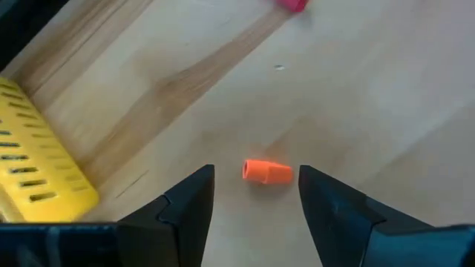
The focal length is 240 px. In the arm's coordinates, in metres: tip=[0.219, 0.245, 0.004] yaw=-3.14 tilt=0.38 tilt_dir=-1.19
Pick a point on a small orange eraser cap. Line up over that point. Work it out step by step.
Small orange eraser cap: at (267, 172)
Where the gripper would land: (262, 173)
Offset right in the picture: about 0.002 m
Offset up in the picture: about 0.001 m
Picture right, in the arm's axes = (cos(yaw), sin(yaw)) = (cos(-3.14), sin(-3.14)) = (-1.000, -0.002)
Picture up, in the arm's axes = (-sin(yaw), cos(yaw)) = (0.002, -1.000)
Move = offset right * picture right + offset up * picture up = 0.002 * (-1.000, -0.002) + 0.001 * (0.002, -1.000) = (-0.002, -0.001) m
New position = tip + move = (0.219, 0.245) + (-0.002, -0.001) = (0.217, 0.244) m
Distance to move = sqrt((-0.002)^2 + (-0.001)^2) = 0.002 m
Lined up already (within 0.02 m)? 0.002 < 0.02, so yes
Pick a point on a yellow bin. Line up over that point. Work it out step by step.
Yellow bin: at (33, 159)
Where the gripper would land: (262, 173)
Offset right in the picture: about -0.114 m
Offset up in the picture: about 0.008 m
Picture right, in the arm's axes = (cos(yaw), sin(yaw)) = (cos(-3.14), sin(-3.14)) = (-1.000, -0.002)
Picture up, in the arm's axes = (-sin(yaw), cos(yaw)) = (0.002, -1.000)
Move = offset right * picture right + offset up * picture up = -0.114 * (-1.000, -0.002) + 0.008 * (0.002, -1.000) = (0.114, -0.008) m
New position = tip + move = (0.219, 0.245) + (0.114, -0.008) = (0.333, 0.237) m
Distance to move = sqrt(0.114^2 + (-0.008)^2) = 0.114 m
Lined up already (within 0.02 m)? 0.114 >= 0.02, so no
